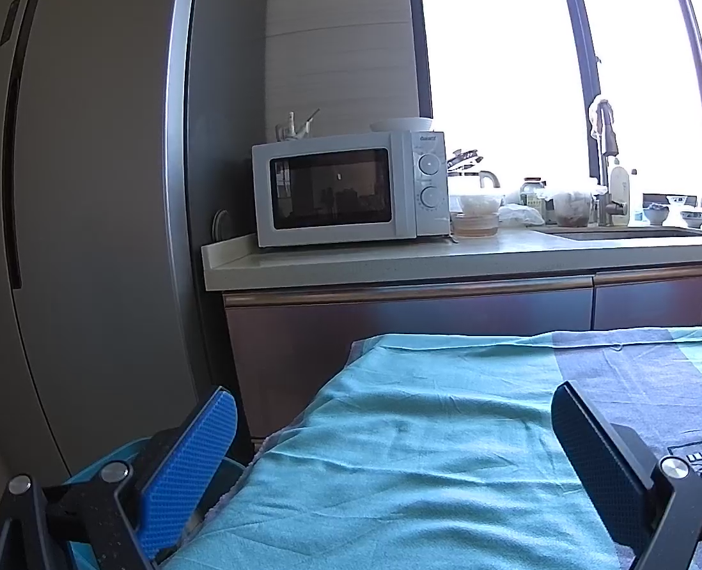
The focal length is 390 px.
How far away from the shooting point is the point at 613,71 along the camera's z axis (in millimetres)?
1151

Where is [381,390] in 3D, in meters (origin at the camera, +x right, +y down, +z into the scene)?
(0.028, 0.102, 0.369)

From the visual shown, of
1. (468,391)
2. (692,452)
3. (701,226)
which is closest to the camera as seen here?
(692,452)

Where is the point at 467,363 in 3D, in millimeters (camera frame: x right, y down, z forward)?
(128, 88, 419)

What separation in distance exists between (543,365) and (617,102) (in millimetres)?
1416

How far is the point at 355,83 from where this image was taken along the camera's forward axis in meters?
1.161

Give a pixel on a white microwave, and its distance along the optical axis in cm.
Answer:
[350,189], 86.9 cm

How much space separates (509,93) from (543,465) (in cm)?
134.4

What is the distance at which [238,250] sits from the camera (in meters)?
0.866

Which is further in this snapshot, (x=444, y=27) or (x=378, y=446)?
(x=444, y=27)

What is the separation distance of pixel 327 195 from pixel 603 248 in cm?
60.5

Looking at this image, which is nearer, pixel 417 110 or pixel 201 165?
pixel 201 165

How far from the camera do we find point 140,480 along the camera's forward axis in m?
0.069

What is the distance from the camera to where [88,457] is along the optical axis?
76.5 cm

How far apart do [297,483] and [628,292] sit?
72.5 centimetres

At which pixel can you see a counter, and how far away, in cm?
(452, 253), 69.3 cm

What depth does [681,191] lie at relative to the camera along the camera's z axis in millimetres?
1219

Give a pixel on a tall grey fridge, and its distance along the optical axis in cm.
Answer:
(101, 182), 61.7 cm

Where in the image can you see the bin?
(94, 469)

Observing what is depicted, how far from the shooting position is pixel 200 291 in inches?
28.78

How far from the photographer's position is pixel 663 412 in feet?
0.819
